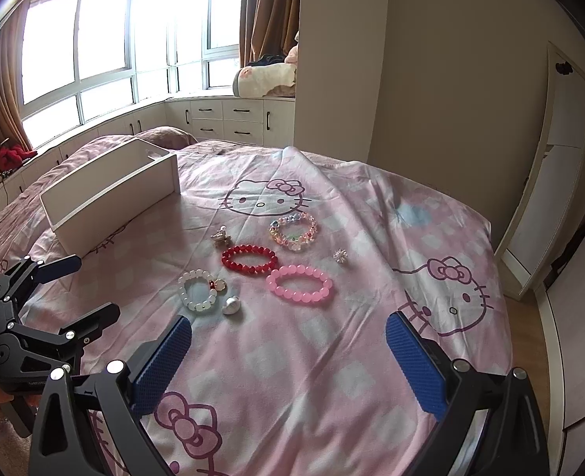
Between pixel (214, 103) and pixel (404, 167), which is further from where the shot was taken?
Pixel (214, 103).

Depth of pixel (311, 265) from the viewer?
Roughly 13.2 inches.

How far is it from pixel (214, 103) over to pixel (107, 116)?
Roughly 40.9 inches.

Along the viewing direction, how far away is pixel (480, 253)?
Roughly 13.3 inches.

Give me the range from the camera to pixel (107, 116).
Roughly 57.0 inches.

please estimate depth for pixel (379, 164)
Roughly 42.1 inches.

